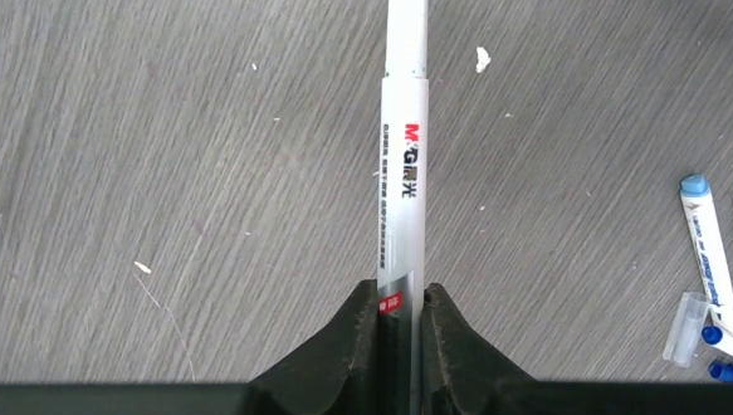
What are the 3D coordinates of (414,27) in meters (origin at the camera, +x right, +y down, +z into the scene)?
(0.010, -0.036, 0.109)

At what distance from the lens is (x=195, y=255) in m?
0.266

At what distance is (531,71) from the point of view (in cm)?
23.4

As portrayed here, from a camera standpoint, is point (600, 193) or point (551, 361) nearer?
point (600, 193)

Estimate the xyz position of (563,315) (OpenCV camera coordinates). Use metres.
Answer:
(0.103, 0.056, 0.275)

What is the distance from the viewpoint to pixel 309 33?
231 mm

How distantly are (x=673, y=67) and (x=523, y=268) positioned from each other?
11.4 centimetres

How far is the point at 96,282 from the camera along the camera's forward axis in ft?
0.889

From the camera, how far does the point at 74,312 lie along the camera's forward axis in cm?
27.7

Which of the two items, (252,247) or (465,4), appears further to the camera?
(252,247)

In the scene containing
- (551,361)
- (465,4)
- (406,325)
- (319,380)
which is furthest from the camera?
(551,361)

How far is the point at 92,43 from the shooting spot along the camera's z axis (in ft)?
0.766

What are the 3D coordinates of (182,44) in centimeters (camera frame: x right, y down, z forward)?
(-7.5, -6.7, 23.3)

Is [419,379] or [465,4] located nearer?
[419,379]

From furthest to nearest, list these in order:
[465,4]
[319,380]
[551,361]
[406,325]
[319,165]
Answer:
1. [551,361]
2. [319,165]
3. [465,4]
4. [406,325]
5. [319,380]

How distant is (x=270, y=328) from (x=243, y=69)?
0.418 ft

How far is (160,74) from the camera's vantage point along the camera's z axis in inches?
9.35

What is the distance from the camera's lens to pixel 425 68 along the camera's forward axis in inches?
4.40

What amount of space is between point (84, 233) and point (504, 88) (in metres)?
0.204

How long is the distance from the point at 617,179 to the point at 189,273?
8.29 inches

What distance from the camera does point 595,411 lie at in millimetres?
32

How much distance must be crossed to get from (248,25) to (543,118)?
133 millimetres

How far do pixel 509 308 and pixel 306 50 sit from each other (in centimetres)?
15.9
